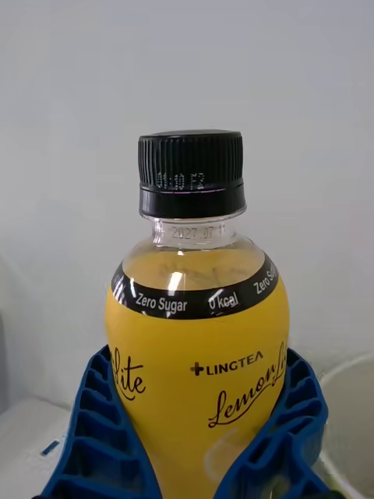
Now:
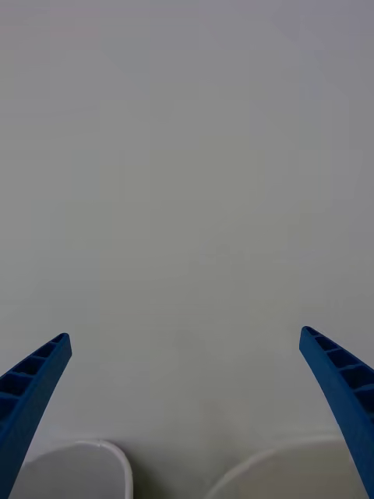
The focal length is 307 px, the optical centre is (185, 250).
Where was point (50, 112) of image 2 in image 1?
[240, 89]
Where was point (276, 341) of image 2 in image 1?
out of view
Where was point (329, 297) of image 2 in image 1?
out of view
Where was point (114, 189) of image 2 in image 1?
[283, 150]
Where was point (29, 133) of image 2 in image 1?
[220, 104]
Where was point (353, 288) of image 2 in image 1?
out of view
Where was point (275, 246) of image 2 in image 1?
out of view
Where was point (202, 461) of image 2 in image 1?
[319, 353]
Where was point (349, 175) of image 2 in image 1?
out of view
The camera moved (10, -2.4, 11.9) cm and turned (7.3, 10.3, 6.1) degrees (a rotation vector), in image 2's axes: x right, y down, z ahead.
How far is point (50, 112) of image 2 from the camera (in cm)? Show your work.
Same point in image 1: (240, 89)
Lens distortion: small
Without the rotation = (240, 89) rotated by (-7.3, -10.3, -6.1) degrees = (169, 136)
Shift in x = 169 - 50 = 119 px
Pixels from centre = 169 - 185 = -16 px
Depth = (focal length · move right - pixels from centre · move ahead) / shift = (307 · 10 - (-16) · 11.9) / 119 = (3070 - (-190.4)) / 119 = 3260.4 / 119 = 27.4 cm
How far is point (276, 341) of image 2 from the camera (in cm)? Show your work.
Same point in image 1: out of view, so can't triangulate
Estimated depth ≈ 24.1 cm
